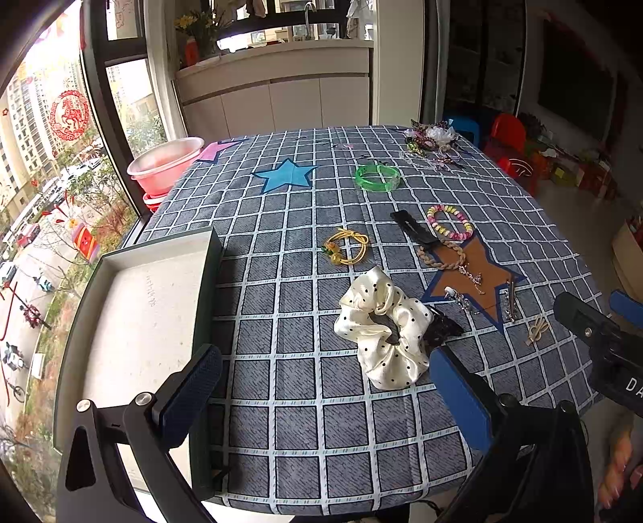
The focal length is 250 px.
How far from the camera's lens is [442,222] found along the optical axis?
0.32 metres

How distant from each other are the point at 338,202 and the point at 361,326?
213mm

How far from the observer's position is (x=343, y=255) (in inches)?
11.11

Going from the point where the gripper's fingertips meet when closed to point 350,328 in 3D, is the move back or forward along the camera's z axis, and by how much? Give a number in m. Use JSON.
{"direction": "forward", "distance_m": 0.068}

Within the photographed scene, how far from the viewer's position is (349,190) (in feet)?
1.21

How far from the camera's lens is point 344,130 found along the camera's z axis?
574 mm

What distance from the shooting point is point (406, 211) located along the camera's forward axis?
1.070 ft

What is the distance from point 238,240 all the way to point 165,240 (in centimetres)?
10.4

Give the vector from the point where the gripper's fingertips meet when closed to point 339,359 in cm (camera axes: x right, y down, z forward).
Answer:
(1.3, 3.8, 7.5)

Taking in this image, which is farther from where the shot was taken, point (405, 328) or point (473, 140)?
point (473, 140)

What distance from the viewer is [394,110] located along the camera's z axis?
1.14 m

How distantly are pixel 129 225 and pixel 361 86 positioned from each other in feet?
4.91

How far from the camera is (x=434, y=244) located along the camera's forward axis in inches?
11.10

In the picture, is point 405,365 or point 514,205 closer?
point 405,365

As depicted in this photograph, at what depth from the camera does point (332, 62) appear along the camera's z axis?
1.00 meters

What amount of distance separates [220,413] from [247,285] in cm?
13.8

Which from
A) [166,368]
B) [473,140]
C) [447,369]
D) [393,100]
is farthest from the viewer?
[473,140]

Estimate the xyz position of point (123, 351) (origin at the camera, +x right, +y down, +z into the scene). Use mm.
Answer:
(-225, 86, 201)

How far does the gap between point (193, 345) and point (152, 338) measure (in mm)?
85

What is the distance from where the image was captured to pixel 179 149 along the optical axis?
39.42 inches

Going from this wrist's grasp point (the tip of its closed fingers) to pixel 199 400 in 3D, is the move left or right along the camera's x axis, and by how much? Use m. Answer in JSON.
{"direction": "left", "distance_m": 0.047}

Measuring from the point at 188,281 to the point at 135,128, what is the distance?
1.34m

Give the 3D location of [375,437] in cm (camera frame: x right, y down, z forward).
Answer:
(4.0, 12.6, 16.0)

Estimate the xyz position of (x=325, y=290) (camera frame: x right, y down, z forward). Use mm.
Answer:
(1, 16, 253)

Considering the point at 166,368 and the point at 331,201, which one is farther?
the point at 331,201

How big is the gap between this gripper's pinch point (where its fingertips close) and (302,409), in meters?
0.09

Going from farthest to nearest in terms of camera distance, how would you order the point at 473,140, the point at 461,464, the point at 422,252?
1. the point at 473,140
2. the point at 422,252
3. the point at 461,464
